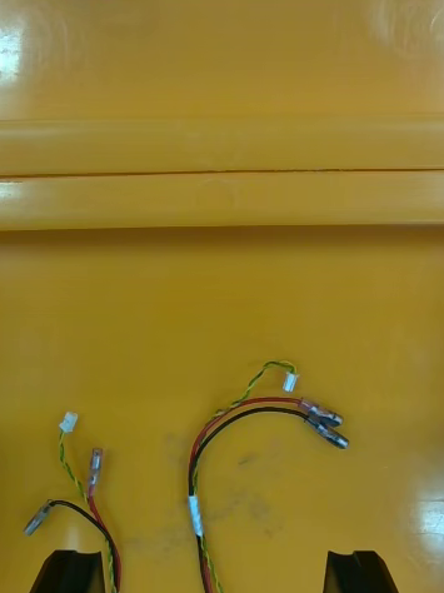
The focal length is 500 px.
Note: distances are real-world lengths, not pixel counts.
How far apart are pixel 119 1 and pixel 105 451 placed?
19.1 cm

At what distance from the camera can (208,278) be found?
0.707 ft

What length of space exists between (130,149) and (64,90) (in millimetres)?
78

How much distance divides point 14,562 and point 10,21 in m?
0.25

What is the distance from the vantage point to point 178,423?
0.23 m

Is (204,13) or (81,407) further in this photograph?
(81,407)

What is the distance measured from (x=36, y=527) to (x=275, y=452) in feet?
0.41

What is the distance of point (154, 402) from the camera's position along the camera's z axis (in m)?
0.23

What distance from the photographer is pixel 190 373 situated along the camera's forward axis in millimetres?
224

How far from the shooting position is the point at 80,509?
236mm

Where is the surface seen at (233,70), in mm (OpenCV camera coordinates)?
(4, -88, 198)

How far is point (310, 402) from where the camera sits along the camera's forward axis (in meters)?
0.23

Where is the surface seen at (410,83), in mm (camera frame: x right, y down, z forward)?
(74, -84, 199)

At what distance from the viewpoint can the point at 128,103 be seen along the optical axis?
0.20 metres

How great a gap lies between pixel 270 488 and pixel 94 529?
92mm

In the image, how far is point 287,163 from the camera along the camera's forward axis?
144mm

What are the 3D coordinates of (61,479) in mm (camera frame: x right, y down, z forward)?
(-79, 90, 236)

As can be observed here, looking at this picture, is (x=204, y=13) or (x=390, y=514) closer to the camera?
(x=204, y=13)

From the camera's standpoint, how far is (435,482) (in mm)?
237

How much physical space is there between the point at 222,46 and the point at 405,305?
131 mm
